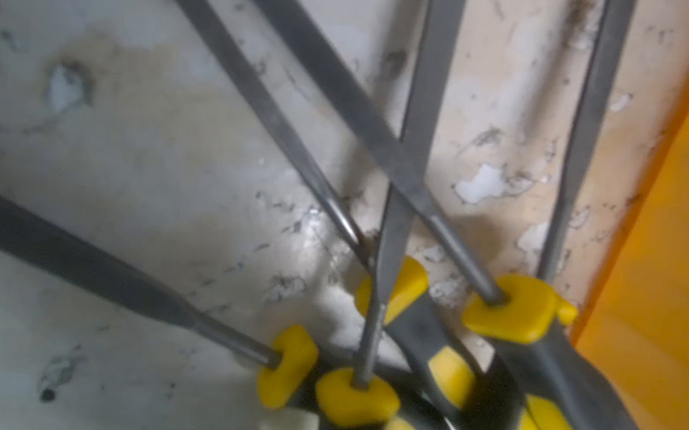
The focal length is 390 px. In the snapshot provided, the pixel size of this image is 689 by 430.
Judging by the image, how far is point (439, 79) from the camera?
0.076 m

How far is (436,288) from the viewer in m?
0.104

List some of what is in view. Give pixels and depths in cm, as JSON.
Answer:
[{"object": "loose files", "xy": [393, 285], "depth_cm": 7.9}]

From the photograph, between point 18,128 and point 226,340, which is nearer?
point 18,128

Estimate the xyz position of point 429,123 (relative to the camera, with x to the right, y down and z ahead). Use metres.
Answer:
(0.016, -0.016, 0.077)

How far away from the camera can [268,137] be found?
0.074m

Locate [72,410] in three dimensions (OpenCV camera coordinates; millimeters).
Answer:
(-56, 38, 77)

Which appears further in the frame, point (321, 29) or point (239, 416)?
point (239, 416)

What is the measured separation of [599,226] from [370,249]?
0.077 meters

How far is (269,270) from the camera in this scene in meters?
0.083

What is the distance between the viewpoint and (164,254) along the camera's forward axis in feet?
0.241

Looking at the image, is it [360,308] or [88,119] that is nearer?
[88,119]

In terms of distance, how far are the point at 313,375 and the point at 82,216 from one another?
2.10 inches

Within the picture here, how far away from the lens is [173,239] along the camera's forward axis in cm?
7.3

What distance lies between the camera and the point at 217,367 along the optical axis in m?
0.086

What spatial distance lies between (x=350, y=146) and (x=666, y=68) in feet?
0.294

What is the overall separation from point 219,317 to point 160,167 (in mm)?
32

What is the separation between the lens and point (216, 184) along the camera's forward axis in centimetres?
7.3
